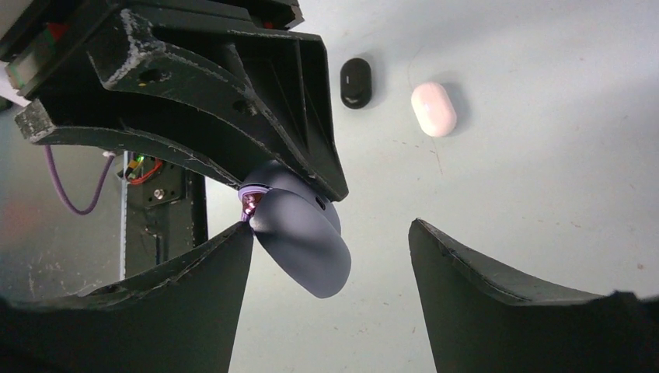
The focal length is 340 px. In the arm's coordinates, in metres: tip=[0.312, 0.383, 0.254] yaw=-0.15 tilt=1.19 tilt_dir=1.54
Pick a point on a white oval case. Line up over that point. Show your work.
White oval case: pixel (434, 109)
Spot straight below the gripper: (331, 226)
Offset right in the picture ≈ 0.057 m
Offset up in the picture ≈ 0.161 m
Picture right, in the arm's axes = (cos(yaw), sin(yaw)) = (cos(-0.15), sin(-0.15)) = (0.989, -0.149)
Picture up, in the arm's axes = (-sin(yaw), cos(yaw)) = (0.149, 0.989)
Move = offset right * picture right + offset up * picture up = 0.057 * (0.989, -0.149) + 0.161 * (0.149, 0.989) = (0.080, 0.151) m
New position = tip + move = (0.312, 0.383) + (0.080, 0.151) = (0.392, 0.534) m
Length of the move = sqrt(0.080^2 + 0.151^2) = 0.171 m
Already lined up (within 0.02 m)? 0.171 >= 0.02, so no
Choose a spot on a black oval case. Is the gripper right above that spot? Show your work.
Black oval case: pixel (357, 81)
Spot straight below the gripper: (331, 226)
Offset right in the picture ≈ -0.029 m, after correcting for the viewing angle (in raw pixels, the point is right of the landing spot)
Offset up in the picture ≈ 0.213 m
Picture right, in the arm's axes = (cos(yaw), sin(yaw)) = (cos(-0.15), sin(-0.15)) = (0.989, -0.149)
Picture up, in the arm's axes = (-sin(yaw), cos(yaw)) = (0.149, 0.989)
Move = offset right * picture right + offset up * picture up = -0.029 * (0.989, -0.149) + 0.213 * (0.149, 0.989) = (0.003, 0.215) m
New position = tip + move = (0.312, 0.383) + (0.003, 0.215) = (0.315, 0.598) m
Length of the move = sqrt(0.003^2 + 0.215^2) = 0.215 m
Lined up (within 0.02 m)? 0.215 >= 0.02, so no
